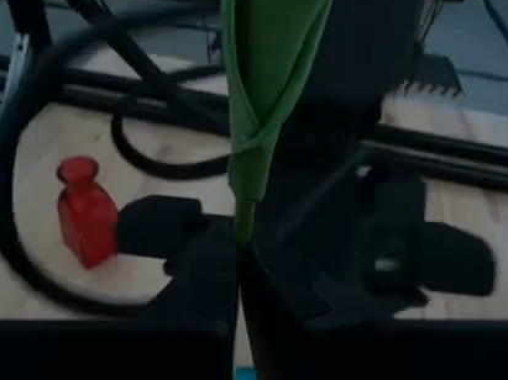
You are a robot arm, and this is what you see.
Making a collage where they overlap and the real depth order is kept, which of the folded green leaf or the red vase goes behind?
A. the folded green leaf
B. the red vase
B
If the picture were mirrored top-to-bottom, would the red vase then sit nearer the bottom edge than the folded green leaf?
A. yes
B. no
B
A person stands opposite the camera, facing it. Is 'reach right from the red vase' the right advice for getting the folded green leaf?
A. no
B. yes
A
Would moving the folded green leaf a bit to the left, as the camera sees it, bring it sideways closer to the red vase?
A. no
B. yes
B
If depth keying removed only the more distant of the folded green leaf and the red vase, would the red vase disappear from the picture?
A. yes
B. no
A
